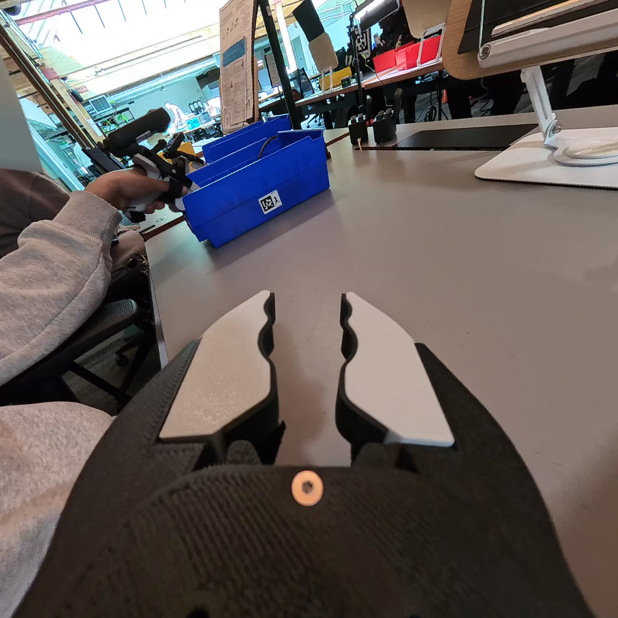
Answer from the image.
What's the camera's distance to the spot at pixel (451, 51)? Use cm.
32.0 centimetres.

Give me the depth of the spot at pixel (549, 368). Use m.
0.169 metres.

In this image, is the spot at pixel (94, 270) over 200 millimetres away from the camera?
Yes.

